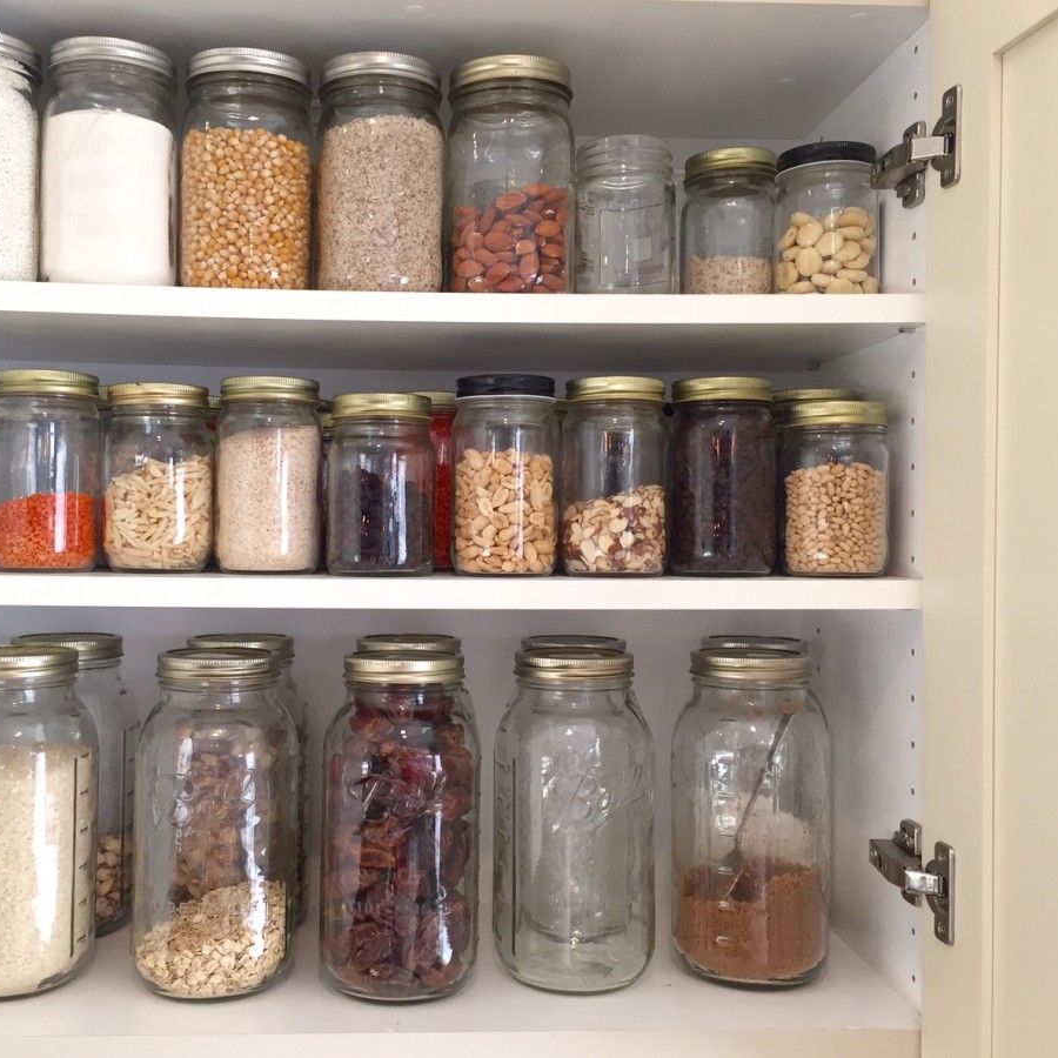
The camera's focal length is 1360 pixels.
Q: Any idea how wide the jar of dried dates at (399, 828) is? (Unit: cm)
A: 10.5 centimeters
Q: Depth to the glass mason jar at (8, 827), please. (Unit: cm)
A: 90.0 centimeters
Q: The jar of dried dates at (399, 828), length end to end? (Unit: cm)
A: 23.5 centimeters
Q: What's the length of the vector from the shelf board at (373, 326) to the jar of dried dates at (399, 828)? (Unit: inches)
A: 13.3 inches
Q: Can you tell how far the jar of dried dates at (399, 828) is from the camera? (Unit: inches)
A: 36.0 inches
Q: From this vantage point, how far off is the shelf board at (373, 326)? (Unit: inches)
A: 36.1 inches
